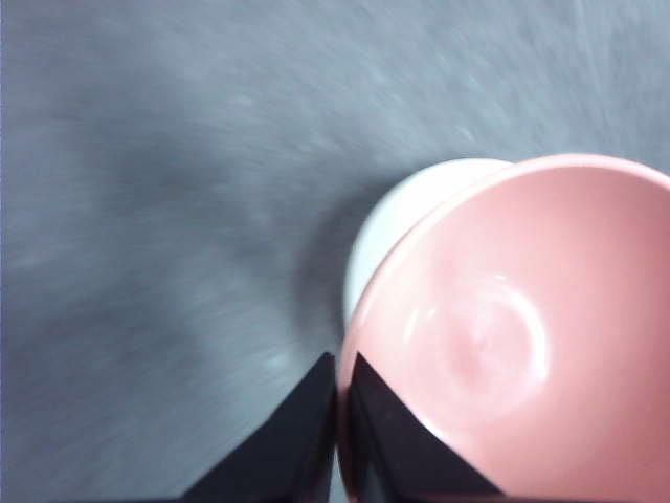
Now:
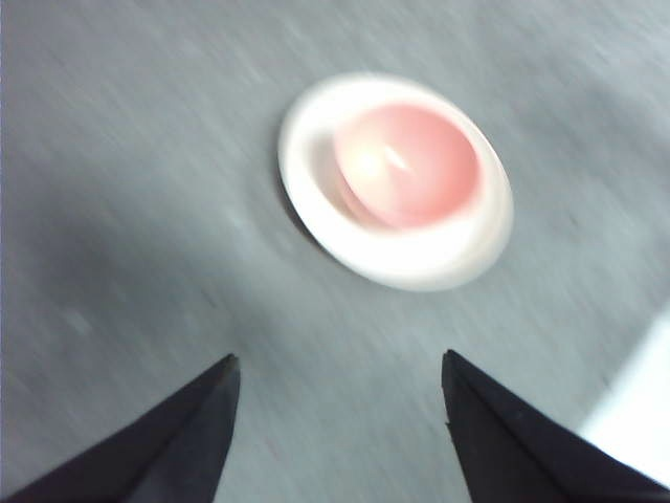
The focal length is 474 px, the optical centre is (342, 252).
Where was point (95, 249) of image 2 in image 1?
[96, 414]
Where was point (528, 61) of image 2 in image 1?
out of view
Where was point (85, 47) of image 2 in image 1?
[109, 108]
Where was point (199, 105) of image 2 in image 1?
[249, 194]
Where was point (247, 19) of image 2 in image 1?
[321, 65]
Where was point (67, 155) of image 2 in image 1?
[72, 271]
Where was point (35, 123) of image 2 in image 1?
[35, 221]
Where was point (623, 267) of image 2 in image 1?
out of view
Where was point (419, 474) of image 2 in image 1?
out of view
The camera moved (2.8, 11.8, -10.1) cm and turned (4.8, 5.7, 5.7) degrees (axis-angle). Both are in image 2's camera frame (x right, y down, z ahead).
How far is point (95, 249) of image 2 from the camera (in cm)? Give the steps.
In image 1: (96, 414)
Lens distortion: small
Without the rotation = (96, 414) rotated by (-4.8, -5.7, -5.7) degrees = (44, 500)
Disparity in y = 500 - 249 = 251 px
Pixels from centre = 500 - 252 = 248 px
Depth = (focal length * move down - pixels from centre * move ahead) / disparity = (474 * 11.8 - 248 * (-10.1)) / 251 = (5593.2 - (-2504.8)) / 251 = 8098 / 251 = 32.3 cm
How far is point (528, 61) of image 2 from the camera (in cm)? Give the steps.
In image 1: out of view, so can't triangulate
Estimated depth: about 54.5 cm
